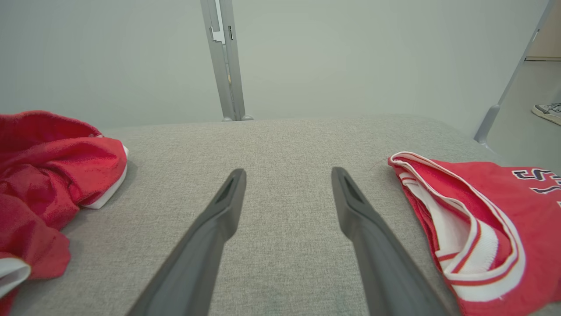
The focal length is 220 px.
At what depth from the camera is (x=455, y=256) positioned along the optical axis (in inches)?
6.23

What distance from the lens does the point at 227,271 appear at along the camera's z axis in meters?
0.17

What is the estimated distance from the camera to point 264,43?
0.61m

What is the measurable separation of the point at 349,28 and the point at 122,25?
605mm

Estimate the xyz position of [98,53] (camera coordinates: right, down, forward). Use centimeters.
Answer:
(-49.8, -28.6, 57.5)

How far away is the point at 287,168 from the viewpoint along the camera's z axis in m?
0.27

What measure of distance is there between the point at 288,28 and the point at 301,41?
0.164 ft

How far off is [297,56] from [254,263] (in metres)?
0.60

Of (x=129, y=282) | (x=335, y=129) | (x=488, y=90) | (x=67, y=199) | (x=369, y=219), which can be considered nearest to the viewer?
(x=369, y=219)

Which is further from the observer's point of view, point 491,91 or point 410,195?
point 491,91

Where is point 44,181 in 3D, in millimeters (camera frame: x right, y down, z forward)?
(-210, 22, 184)

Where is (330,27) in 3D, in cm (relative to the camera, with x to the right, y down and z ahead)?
(14.1, -36.0, 59.5)

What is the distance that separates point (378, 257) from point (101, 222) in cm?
25.2

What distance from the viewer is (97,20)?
53.1 centimetres

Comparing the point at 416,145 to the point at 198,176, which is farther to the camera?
the point at 416,145

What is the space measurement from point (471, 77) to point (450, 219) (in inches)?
31.51

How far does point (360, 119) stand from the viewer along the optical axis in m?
0.41

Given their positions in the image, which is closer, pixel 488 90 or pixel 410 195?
pixel 410 195

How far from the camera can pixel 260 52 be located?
61.9 cm

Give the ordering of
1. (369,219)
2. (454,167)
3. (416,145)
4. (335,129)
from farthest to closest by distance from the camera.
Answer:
(335,129)
(416,145)
(454,167)
(369,219)

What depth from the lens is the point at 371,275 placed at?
0.06 metres

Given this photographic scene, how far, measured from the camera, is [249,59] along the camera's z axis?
0.63 metres

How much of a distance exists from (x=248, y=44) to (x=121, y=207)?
1.766ft
